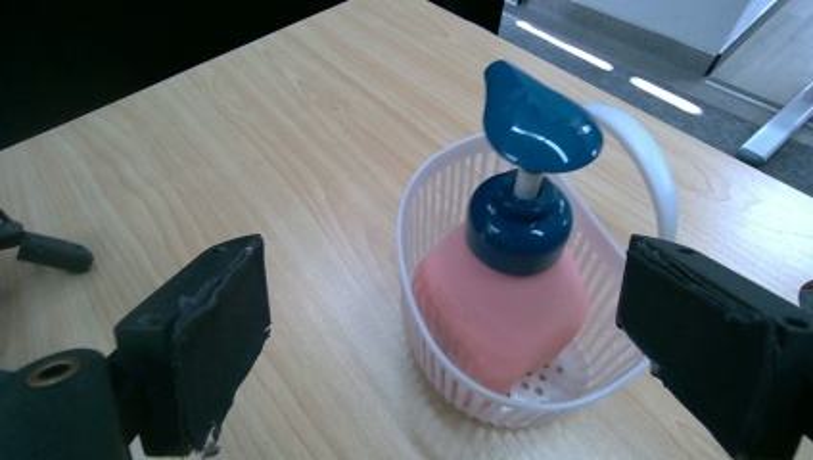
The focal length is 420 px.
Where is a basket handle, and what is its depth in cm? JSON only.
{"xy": [614, 119], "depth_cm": 15.7}
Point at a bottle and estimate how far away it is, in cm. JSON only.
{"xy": [497, 282], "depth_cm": 15.6}
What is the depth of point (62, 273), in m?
0.30
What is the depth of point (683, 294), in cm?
7.5
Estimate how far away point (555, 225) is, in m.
0.14
